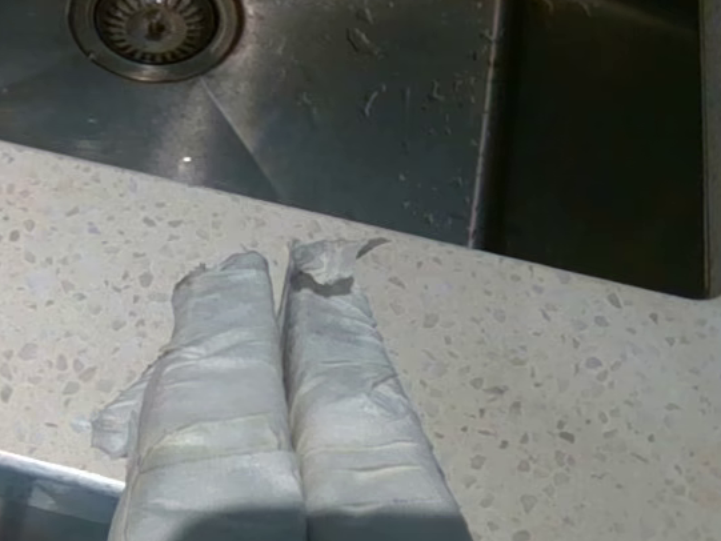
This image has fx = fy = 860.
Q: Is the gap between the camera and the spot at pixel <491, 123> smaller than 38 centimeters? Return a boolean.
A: false
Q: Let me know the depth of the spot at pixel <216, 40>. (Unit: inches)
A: approx. 23.3 inches
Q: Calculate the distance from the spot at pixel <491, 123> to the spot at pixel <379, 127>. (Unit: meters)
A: approx. 0.073 meters
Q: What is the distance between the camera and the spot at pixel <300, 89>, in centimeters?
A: approx. 58.3 centimeters
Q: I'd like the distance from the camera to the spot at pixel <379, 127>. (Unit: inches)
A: approx. 22.8 inches
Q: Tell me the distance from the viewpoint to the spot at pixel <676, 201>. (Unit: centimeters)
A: approx. 33.6 centimeters
